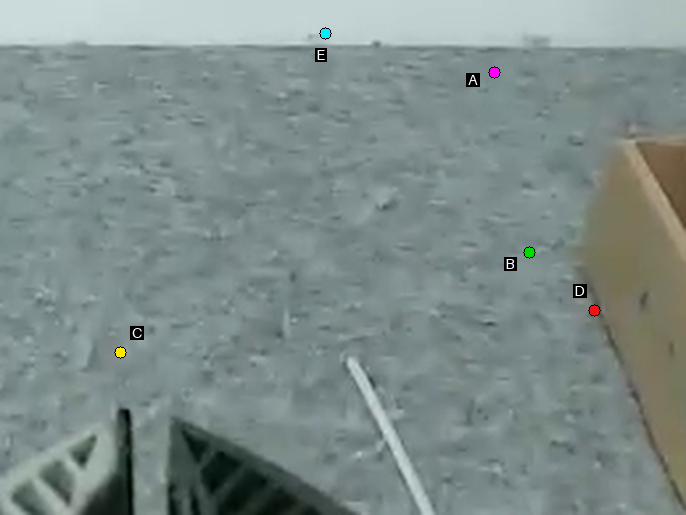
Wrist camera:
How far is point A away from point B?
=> They're about 124 millimetres apart.
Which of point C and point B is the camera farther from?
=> Point B is the farther one.
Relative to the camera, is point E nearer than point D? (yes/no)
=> no
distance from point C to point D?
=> Somewhere around 154 millimetres.
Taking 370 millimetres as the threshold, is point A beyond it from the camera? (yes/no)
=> yes
